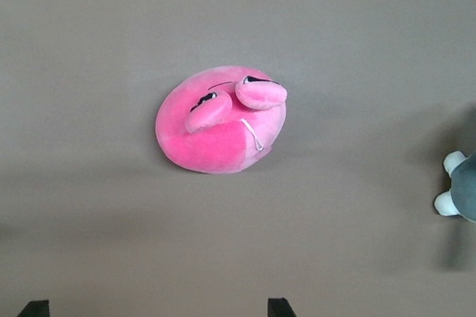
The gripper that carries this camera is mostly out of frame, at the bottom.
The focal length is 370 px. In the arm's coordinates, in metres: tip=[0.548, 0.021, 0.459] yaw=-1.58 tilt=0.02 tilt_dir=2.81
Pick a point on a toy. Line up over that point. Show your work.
Toy: at (221, 120)
Where the gripper would land: (176, 169)
Error right in the image ≈ 0.059 m
Error up in the image ≈ 0.082 m
Image right, in the arm's axes = (cos(yaw), sin(yaw)) = (cos(-1.58), sin(-1.58)) = (-0.009, -1.000)
Image up, in the arm's axes = (-sin(yaw), cos(yaw)) = (1.000, -0.009)
Move = error right × image right + error up × image up = 0.059 × (-0.009, -1.000) + 0.082 × (1.000, -0.009) = (0.081, -0.060) m
New position = tip + move = (0.548, 0.021) + (0.081, -0.060) = (0.629, -0.039) m
Length of the move = √(0.081² + (-0.060)²) = 0.101 m
Lined up to begin with (within 0.02 m)? 0.101 ≥ 0.02, so no
